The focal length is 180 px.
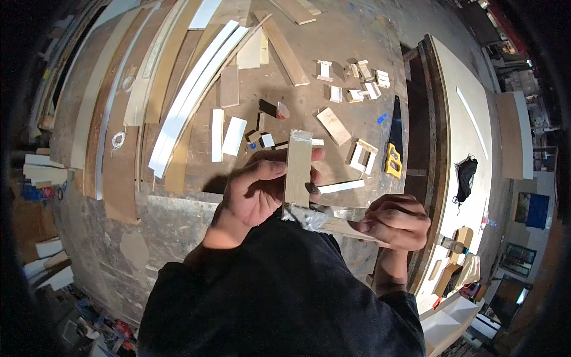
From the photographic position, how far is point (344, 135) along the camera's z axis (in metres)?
0.680

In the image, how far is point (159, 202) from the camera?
115.8cm

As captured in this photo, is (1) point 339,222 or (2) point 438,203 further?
(2) point 438,203

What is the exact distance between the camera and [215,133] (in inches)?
23.91

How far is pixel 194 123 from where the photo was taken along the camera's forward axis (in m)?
0.597

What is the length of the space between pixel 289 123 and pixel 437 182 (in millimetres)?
1032

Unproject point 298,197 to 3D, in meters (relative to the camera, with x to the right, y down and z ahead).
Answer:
(0.010, 0.020, 0.188)

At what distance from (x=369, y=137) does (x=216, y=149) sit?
1.991ft

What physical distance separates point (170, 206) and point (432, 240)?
1874 millimetres

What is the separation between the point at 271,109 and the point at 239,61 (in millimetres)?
250

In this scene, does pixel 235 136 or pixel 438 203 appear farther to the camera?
pixel 438 203

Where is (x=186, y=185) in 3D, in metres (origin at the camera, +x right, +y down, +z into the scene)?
(-0.384, 0.030, 0.611)

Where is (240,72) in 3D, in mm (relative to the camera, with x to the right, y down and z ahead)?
(-190, -411, 616)

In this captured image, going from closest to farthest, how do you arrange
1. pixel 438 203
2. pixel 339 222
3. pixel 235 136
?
pixel 339 222
pixel 235 136
pixel 438 203

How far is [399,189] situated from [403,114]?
1.192ft

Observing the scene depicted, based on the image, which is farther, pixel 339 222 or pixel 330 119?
pixel 330 119

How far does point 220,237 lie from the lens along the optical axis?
25.8cm

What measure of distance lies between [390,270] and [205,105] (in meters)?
0.760

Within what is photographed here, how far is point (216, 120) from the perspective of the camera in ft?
1.983

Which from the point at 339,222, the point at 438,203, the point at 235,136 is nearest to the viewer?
the point at 339,222

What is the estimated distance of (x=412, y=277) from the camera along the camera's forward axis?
0.991 metres

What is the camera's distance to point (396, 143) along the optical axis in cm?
72.0

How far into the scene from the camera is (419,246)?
0.169 m
